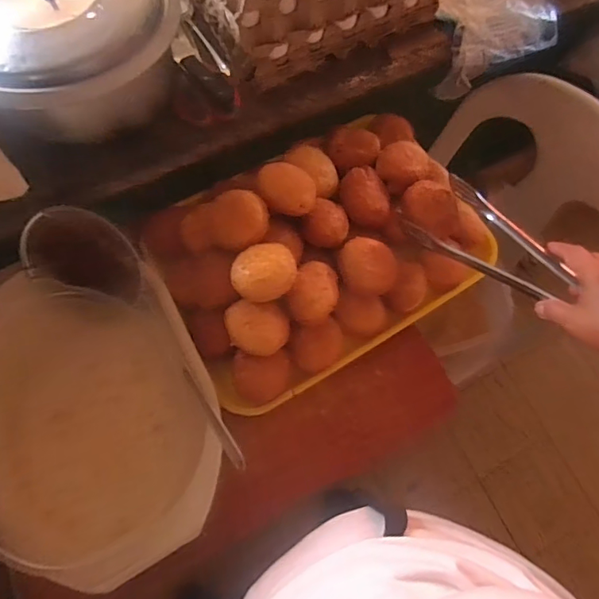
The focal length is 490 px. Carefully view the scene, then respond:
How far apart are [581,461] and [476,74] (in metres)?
1.042

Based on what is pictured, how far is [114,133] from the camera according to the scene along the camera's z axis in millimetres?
602

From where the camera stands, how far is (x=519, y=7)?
25.36 inches

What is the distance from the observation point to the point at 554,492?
1212mm

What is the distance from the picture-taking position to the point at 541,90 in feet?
2.218

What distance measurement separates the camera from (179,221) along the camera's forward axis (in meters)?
0.623

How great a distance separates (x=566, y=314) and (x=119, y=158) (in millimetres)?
551

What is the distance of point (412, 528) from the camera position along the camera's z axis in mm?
406

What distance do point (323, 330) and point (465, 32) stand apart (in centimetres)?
46.9

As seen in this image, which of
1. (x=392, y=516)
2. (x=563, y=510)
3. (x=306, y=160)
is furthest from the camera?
(x=563, y=510)

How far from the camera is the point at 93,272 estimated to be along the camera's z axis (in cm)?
66.4

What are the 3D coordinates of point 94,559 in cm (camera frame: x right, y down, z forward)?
(-19.2, 24.7, 52.5)

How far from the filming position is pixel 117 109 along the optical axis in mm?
577

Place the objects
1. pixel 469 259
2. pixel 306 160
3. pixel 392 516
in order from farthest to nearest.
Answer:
pixel 306 160 > pixel 469 259 > pixel 392 516

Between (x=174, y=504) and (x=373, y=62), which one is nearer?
(x=174, y=504)

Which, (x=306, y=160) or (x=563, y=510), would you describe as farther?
(x=563, y=510)

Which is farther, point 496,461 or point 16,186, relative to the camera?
point 496,461

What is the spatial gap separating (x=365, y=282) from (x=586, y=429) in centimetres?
98.3

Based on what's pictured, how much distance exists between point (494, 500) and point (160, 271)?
1015mm

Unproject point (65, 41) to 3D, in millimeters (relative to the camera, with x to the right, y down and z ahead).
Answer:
(-231, -260, 502)

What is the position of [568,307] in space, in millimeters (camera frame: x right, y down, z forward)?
(253, 7, 437)

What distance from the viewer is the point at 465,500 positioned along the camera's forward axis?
120.3cm
